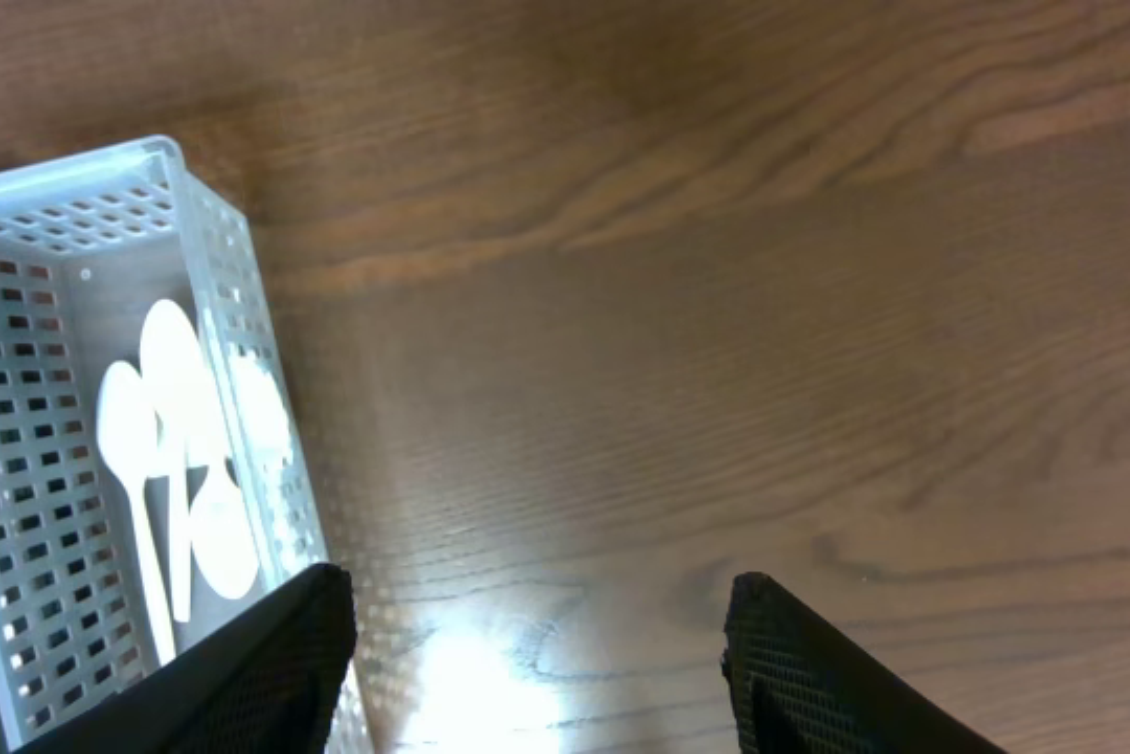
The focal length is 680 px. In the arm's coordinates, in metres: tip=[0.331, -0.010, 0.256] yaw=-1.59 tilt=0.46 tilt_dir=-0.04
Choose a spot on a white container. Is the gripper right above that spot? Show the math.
White container: at (42, 250)
Spot straight below the gripper: (531, 453)
Offset right in the image ≈ -0.246 m
Offset up in the image ≈ 0.101 m
Image right, in the arm's axes = (cos(yaw), sin(yaw)) = (cos(-1.59), sin(-1.59)) = (-0.019, -1.000)
Image up, in the arm's axes = (-sin(yaw), cos(yaw)) = (1.000, -0.019)
Move = offset right × image right + offset up × image up = -0.246 × (-0.019, -1.000) + 0.101 × (1.000, -0.019) = (0.106, 0.244) m
New position = tip + move = (0.331, -0.010) + (0.106, 0.244) = (0.437, 0.234) m
Length of the move = √(0.106² + 0.244²) = 0.266 m
Lined up (within 0.02 m)? 0.266 ≥ 0.02, so no
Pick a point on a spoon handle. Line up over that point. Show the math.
Spoon handle: at (149, 566)
Spot straight below the gripper: (531, 453)
Offset right in the image ≈ -0.201 m
Offset up in the image ≈ -0.062 m
Image right, in the arm's axes = (cos(yaw), sin(yaw)) = (cos(-1.59), sin(-1.59)) = (-0.019, -1.000)
Image up, in the arm's axes = (-sin(yaw), cos(yaw)) = (1.000, -0.019)
Move = offset right × image right + offset up × image up = -0.201 × (-0.019, -1.000) + (-0.062) × (1.000, -0.019) = (-0.058, 0.202) m
New position = tip + move = (0.331, -0.010) + (-0.058, 0.202) = (0.273, 0.192) m
Length of the move = √((-0.058)² + 0.202²) = 0.210 m
Lined up before the move (within 0.02 m)? 0.210 ≥ 0.02, so no
